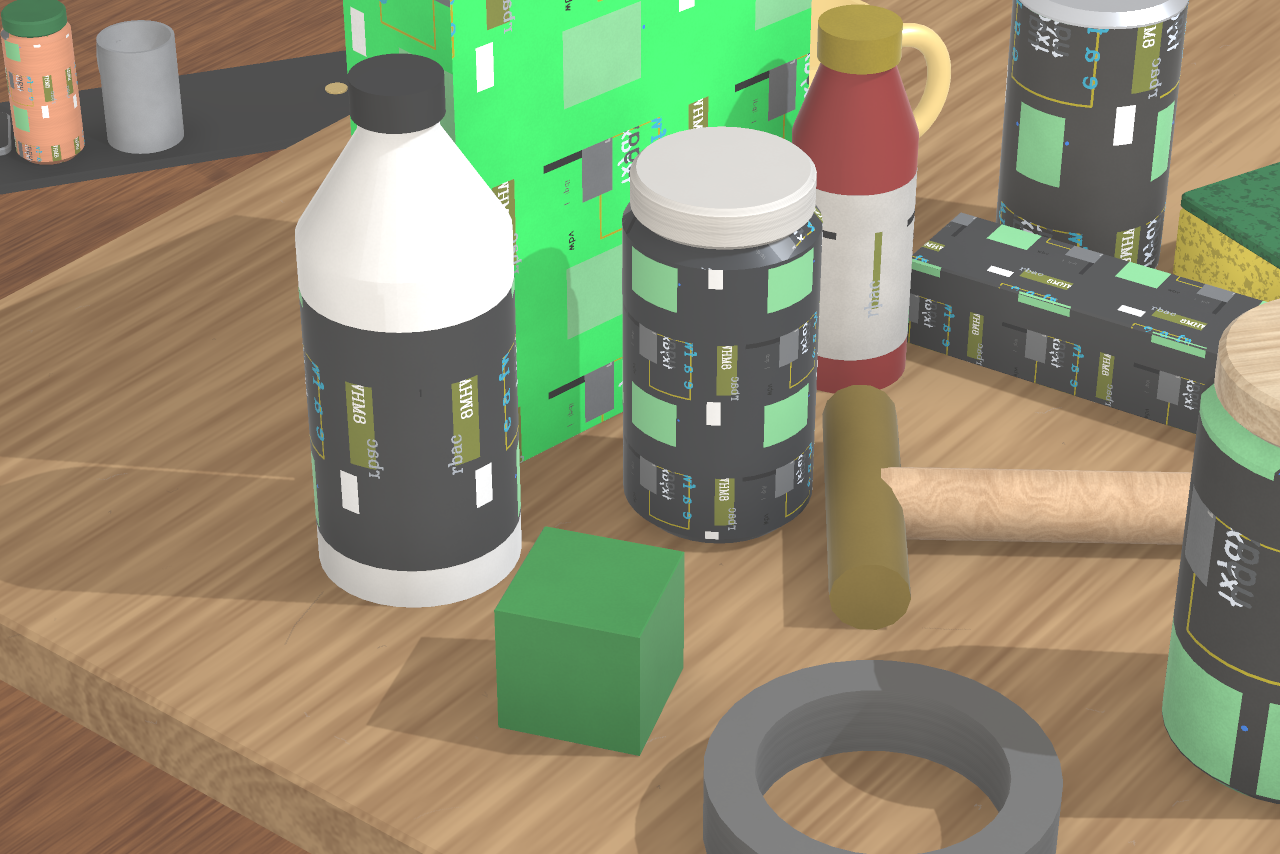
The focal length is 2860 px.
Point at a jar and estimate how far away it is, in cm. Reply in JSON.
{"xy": [720, 333], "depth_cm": 93.4}
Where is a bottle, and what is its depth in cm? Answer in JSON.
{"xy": [861, 195], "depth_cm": 102.2}
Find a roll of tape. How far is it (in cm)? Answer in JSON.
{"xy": [879, 721], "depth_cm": 88.7}
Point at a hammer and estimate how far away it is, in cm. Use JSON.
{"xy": [960, 507], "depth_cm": 97.2}
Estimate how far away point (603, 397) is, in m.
1.046
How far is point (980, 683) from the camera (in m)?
0.884
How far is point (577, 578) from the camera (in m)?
0.891
